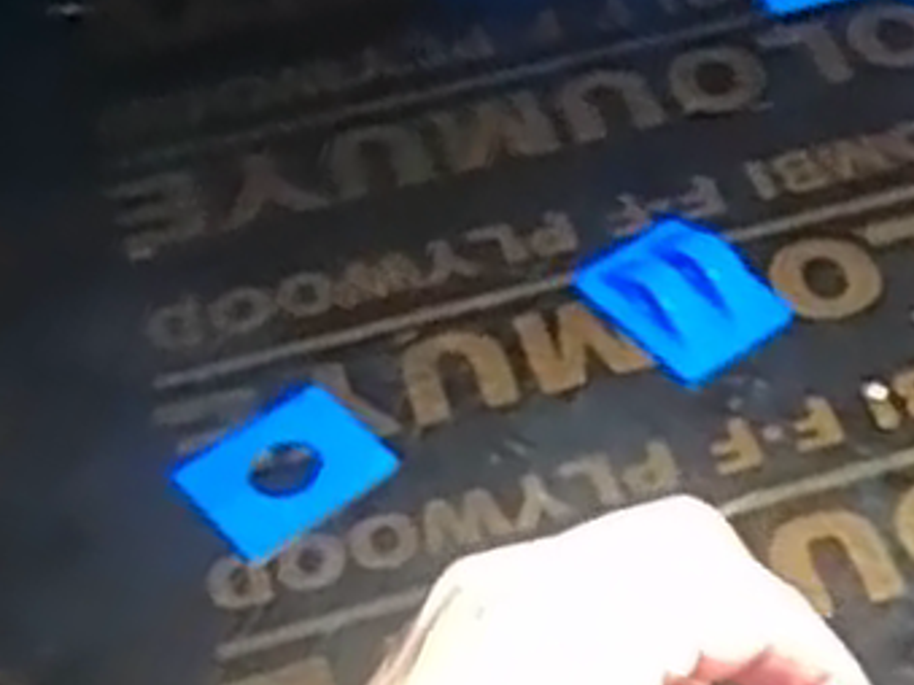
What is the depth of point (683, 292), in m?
0.498
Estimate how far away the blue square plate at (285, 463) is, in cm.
46.7
